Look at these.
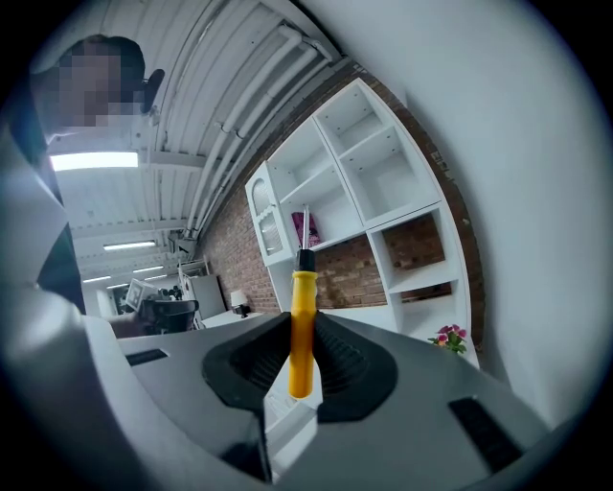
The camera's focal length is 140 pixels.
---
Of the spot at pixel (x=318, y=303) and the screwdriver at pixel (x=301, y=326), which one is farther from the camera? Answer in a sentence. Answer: The spot at pixel (x=318, y=303) is further away.
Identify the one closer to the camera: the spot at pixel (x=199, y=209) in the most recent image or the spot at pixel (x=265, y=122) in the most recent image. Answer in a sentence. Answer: The closer one is the spot at pixel (x=265, y=122) in the most recent image.
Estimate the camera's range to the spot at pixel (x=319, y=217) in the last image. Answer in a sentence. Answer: The depth is 94.9cm.
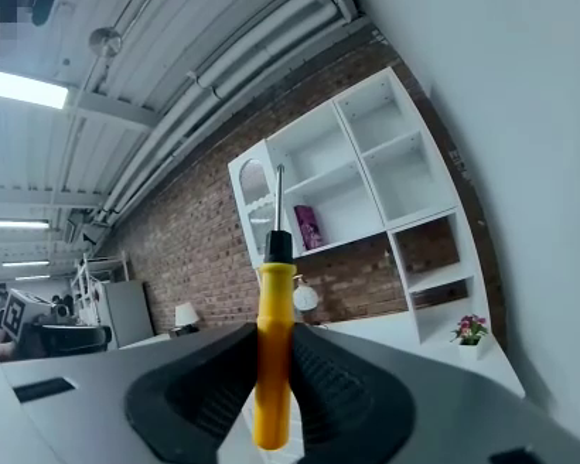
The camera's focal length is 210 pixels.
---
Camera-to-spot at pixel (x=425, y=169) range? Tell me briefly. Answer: 91.2cm from the camera.
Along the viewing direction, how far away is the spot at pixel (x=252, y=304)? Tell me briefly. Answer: 160.8cm or so.
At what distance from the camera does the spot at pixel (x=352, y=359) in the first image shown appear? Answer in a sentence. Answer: It's about 6.3cm away.
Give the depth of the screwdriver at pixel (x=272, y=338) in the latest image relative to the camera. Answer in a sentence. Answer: It's roughly 10.2cm from the lens.
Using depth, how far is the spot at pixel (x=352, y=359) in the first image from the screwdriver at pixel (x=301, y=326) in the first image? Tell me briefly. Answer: Approximately 4.7cm.
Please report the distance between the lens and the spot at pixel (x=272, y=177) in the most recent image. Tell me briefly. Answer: Maybe 106.8cm.
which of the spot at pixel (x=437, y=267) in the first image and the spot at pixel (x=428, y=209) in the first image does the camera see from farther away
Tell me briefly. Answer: Farther: the spot at pixel (x=437, y=267) in the first image
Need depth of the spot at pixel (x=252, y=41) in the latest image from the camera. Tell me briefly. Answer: Close to 98.8cm.
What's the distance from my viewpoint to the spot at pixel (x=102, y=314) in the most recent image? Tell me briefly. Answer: About 208.9cm.
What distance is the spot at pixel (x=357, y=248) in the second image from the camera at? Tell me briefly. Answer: Maybe 119.1cm.
